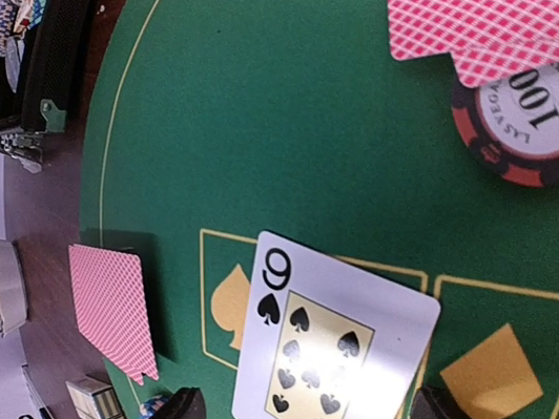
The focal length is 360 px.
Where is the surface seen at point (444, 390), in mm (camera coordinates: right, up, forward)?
(46, -51, 84)

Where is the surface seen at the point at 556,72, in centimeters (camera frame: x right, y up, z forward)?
(6.0, 3.1, 5.8)

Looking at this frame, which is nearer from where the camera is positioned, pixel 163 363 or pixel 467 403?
pixel 467 403

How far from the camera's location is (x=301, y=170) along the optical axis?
109 millimetres

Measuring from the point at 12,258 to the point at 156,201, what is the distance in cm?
37.1

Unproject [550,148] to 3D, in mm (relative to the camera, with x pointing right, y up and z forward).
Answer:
(58, 14, 61)

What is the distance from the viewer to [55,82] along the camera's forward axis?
19.5cm

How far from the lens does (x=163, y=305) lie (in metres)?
0.16

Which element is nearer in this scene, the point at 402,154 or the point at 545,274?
the point at 545,274

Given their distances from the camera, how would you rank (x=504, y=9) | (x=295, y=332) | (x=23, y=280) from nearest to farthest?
(x=504, y=9) < (x=295, y=332) < (x=23, y=280)

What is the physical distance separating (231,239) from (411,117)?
7.5 centimetres

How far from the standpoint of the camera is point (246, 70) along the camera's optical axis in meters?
0.12

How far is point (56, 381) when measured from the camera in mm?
352

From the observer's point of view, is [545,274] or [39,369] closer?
[545,274]

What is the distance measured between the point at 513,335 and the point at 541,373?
0.047 ft

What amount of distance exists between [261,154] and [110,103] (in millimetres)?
118

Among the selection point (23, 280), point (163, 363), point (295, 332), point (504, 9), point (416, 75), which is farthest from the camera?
point (23, 280)

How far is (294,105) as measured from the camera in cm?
10.8

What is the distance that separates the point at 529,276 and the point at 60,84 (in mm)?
264

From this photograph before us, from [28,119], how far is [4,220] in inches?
14.77

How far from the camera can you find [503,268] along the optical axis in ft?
0.24

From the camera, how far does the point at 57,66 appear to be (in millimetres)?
193

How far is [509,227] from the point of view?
73 millimetres
